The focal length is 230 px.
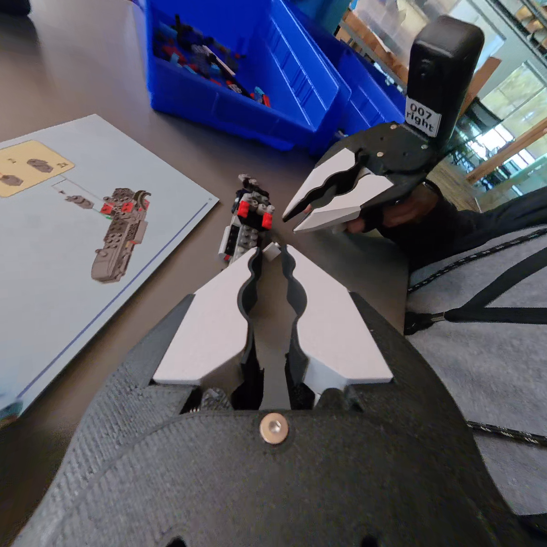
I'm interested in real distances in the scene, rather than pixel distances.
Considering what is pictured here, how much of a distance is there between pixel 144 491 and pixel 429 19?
6.186 ft

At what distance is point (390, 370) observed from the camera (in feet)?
0.22

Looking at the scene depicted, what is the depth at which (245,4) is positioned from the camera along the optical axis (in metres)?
0.38

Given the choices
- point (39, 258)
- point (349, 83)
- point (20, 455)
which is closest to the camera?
point (20, 455)

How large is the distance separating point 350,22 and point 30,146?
168.0cm

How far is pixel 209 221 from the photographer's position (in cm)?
21.2

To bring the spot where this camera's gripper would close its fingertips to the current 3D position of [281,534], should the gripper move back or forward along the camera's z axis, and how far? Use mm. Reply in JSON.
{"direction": "back", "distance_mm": 115}

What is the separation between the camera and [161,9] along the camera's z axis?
354 millimetres

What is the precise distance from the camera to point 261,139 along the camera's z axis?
30.9 cm

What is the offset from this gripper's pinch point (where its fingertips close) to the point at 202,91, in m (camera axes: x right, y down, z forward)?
(-0.071, -0.165, 0.075)

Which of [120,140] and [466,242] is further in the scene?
[466,242]

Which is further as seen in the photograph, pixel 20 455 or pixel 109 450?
pixel 20 455

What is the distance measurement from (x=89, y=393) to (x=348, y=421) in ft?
0.43

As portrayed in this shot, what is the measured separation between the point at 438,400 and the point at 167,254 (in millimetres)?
174

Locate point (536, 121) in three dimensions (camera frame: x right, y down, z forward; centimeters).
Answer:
(534.7, -308.6, 465.9)

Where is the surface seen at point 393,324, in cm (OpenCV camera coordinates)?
(14.6, 6.2, 28.0)

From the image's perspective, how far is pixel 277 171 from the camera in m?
0.31

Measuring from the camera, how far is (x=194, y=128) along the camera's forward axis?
266mm

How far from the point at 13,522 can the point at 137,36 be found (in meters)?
0.46

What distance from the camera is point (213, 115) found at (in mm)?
251

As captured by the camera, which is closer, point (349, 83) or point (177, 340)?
point (177, 340)

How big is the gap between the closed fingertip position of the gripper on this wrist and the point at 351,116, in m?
0.52

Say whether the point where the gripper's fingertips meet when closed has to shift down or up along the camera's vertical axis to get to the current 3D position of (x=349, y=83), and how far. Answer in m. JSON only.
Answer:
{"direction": "up", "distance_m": 0.406}

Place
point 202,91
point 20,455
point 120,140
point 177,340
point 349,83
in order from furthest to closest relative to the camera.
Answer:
1. point 349,83
2. point 202,91
3. point 120,140
4. point 20,455
5. point 177,340

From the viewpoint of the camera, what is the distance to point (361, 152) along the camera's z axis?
23.7cm

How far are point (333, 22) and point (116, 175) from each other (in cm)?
70.9

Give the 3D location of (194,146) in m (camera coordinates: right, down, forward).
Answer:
(-0.086, -0.140, 0.252)
